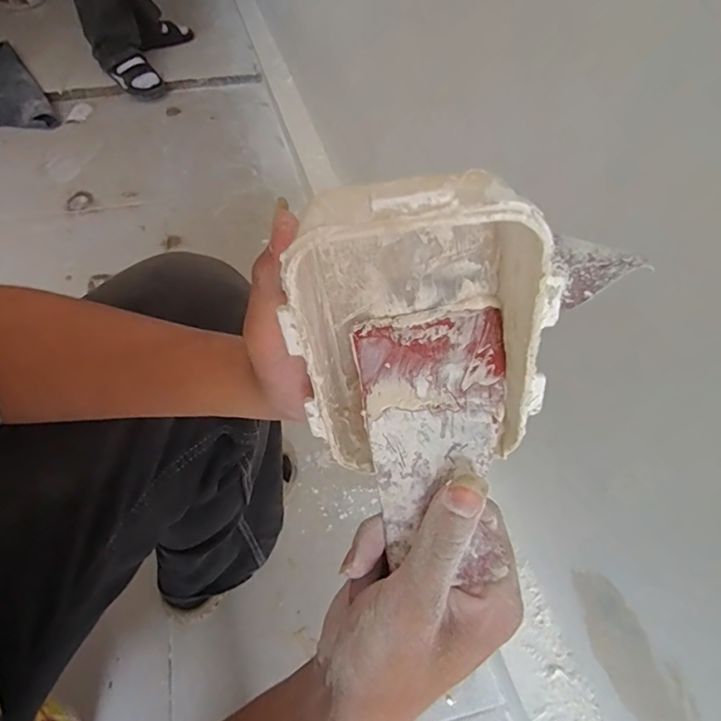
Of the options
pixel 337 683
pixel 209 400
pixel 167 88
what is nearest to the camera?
pixel 337 683

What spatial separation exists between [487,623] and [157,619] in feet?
2.041

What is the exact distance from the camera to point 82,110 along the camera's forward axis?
1.506m

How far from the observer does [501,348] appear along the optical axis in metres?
0.233

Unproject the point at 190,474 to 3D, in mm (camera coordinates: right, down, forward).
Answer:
(-137, 92, 393)

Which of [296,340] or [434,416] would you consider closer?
[296,340]

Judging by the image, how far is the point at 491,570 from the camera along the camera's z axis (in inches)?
8.82

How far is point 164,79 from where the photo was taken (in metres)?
1.580

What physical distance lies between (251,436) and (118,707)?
49.2 centimetres

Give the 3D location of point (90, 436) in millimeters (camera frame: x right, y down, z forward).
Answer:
(-186, 52, 336)

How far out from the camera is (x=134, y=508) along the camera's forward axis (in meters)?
0.367

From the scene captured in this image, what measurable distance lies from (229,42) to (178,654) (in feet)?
6.073

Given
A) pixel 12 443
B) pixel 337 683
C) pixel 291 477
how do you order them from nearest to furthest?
pixel 337 683 < pixel 12 443 < pixel 291 477

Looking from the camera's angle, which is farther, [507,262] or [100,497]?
[100,497]

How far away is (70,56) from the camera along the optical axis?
1.653m

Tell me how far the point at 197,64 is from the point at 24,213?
2.906 ft

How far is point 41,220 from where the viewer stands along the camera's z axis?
1.199 metres

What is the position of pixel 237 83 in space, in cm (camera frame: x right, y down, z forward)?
(-39.8, -90.0, 158.3)

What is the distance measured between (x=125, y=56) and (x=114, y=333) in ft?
5.448

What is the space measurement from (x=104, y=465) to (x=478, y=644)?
0.271 meters

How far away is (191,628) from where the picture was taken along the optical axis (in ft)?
2.204

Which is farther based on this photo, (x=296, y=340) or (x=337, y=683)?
(x=337, y=683)

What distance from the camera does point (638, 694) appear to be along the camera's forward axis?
19.31 inches
